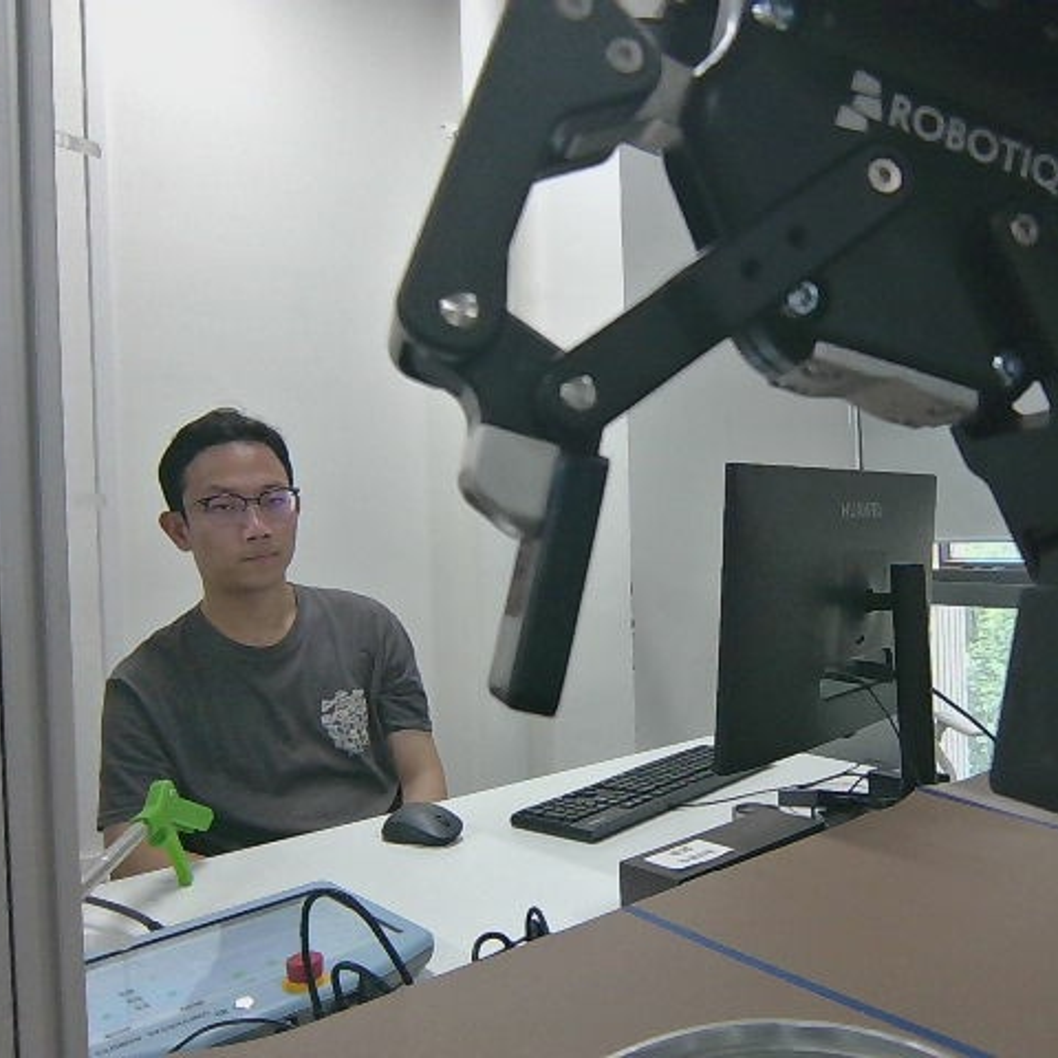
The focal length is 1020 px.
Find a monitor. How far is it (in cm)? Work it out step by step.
Location: (825, 578)
Edges: (824, 744), (835, 469)
Apparent span = sqrt((835 - 824)**2 + (744 - 469)**2) = 275 px
Physical span ~ 32.0 cm
Depth = focal length * physical span / apparent span = 1020 * 32.0 / 275 = 118.7 cm
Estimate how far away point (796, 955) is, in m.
0.683
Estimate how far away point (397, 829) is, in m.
1.272
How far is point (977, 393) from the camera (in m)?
0.163
